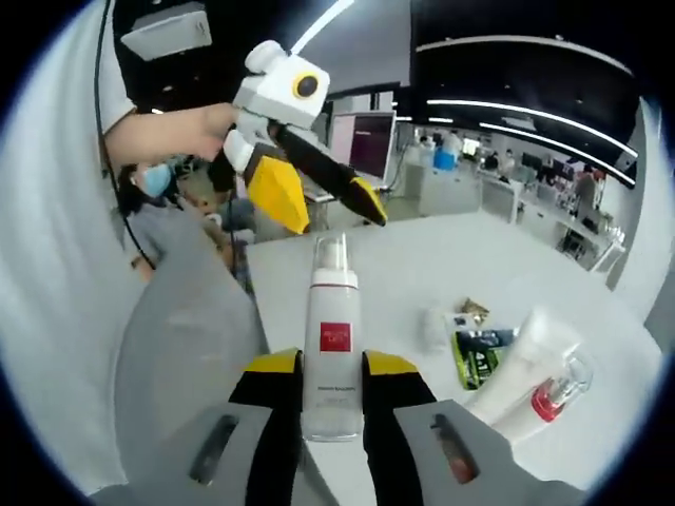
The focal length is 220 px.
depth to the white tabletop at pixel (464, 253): 0.593 m.
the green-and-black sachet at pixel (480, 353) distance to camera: 0.281 m.
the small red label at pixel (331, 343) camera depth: 0.101 m.
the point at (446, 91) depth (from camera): 3.383 m.
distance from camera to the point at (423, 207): 3.054 m.
